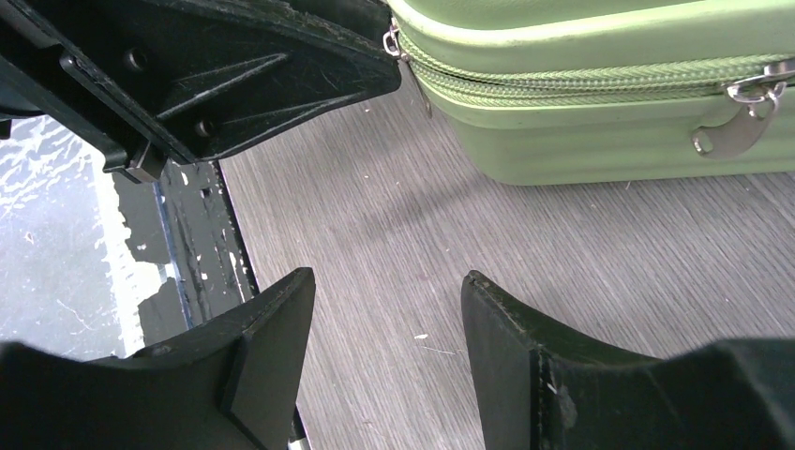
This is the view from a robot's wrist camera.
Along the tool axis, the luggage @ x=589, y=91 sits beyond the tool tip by 1.6 centimetres.
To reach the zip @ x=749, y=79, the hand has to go right.
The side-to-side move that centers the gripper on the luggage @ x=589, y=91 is 5.6 centimetres to the right.
